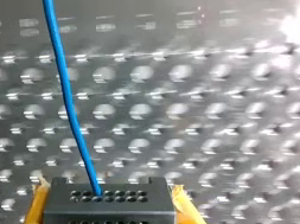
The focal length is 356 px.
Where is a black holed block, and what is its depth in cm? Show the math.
Pixel: (108, 203)
Endpoints: (44, 206), (173, 206)
Apparent span = 173 - 44 = 129 px
True span ~ 4.1 cm
Depth = focal length * true span / apparent span = 356 * 4.1 / 129 = 11.3 cm
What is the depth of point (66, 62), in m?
0.190
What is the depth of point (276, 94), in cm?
18.1
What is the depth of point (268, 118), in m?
0.186
